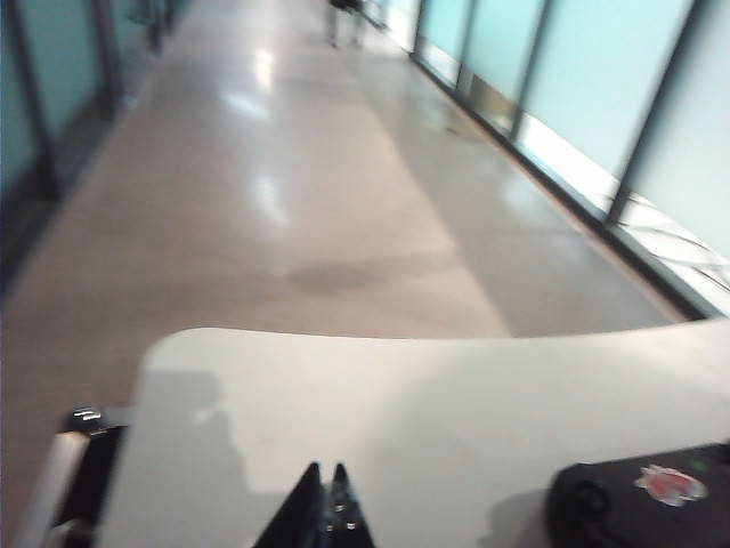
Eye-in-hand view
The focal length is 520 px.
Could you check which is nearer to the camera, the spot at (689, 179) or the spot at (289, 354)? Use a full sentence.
Of the spot at (689, 179) and the spot at (289, 354), the shallower in depth is the spot at (289, 354).
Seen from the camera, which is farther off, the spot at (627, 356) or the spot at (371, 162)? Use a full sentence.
As for the spot at (627, 356) and the spot at (371, 162), the farther away is the spot at (371, 162).
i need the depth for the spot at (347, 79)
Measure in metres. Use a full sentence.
The spot at (347, 79) has a depth from the camera of 4.05 m.
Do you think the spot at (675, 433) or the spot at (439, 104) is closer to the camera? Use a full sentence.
When the spot at (675, 433) and the spot at (439, 104) are compared by distance to the camera, the closer is the spot at (675, 433).
